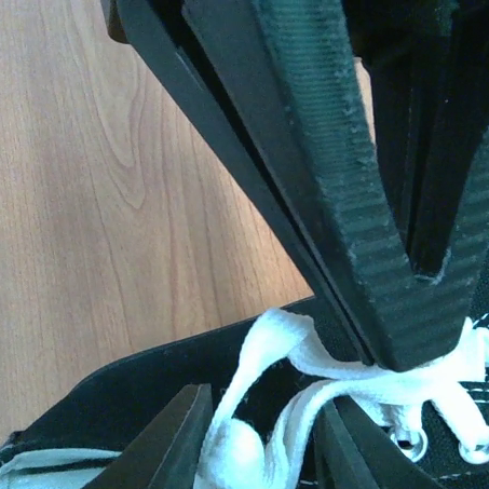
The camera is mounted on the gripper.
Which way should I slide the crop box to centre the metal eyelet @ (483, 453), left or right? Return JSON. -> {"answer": "right"}
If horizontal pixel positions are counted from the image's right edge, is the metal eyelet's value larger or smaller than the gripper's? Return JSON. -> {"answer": "smaller"}
